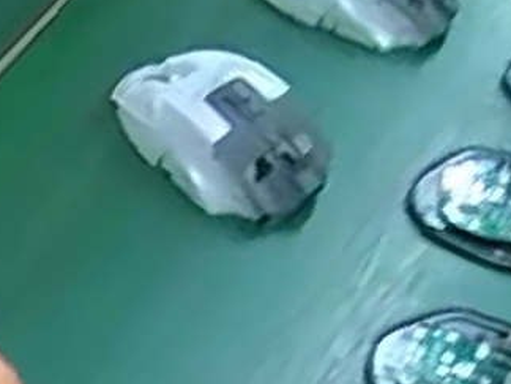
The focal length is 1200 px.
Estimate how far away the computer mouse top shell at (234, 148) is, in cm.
57.2
